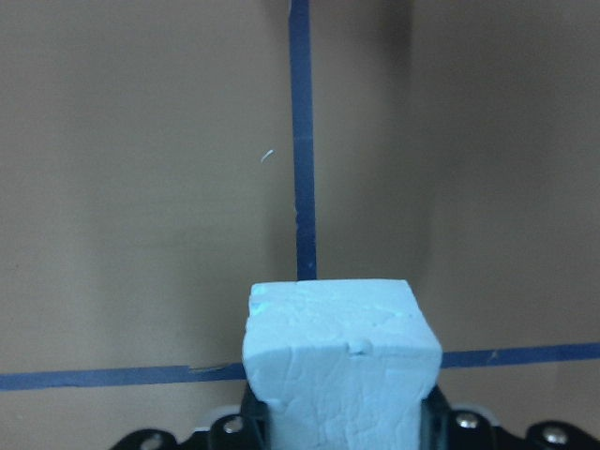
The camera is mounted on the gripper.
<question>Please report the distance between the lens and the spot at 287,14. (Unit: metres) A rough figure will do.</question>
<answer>about 0.21 m</answer>
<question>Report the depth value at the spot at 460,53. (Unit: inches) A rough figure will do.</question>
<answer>about 9 in</answer>
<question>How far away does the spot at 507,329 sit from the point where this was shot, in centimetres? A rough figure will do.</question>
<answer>about 25 cm</answer>
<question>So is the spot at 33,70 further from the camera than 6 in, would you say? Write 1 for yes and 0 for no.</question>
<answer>1</answer>
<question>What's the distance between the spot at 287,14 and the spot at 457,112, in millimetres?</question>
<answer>about 100 mm</answer>
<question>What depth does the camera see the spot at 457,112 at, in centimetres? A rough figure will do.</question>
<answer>about 23 cm</answer>
